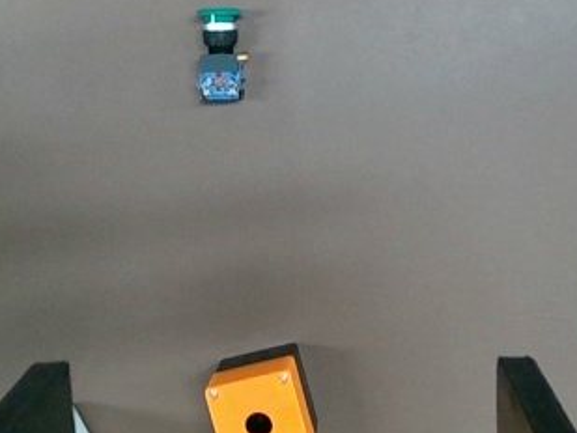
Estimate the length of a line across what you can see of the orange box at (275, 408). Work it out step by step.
Actual size ≈ 8.1 cm
Edge pixels: (213, 424), (311, 400)
Apparent size = √((311 − 213)² + (424 − 400)²) = 101 px
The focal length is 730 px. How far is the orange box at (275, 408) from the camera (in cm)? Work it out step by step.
Distance from the camera = focal length × actual size ÷ apparent size = 730 × 8.1 ÷ 101 = 58.5 cm
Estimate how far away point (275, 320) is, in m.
0.636
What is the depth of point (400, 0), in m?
0.618
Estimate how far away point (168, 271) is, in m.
0.639
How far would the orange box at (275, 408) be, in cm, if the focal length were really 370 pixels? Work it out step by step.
Distance from the camera = focal length × actual size ÷ apparent size = 370 × 8.1 ÷ 101 = 29.7 cm
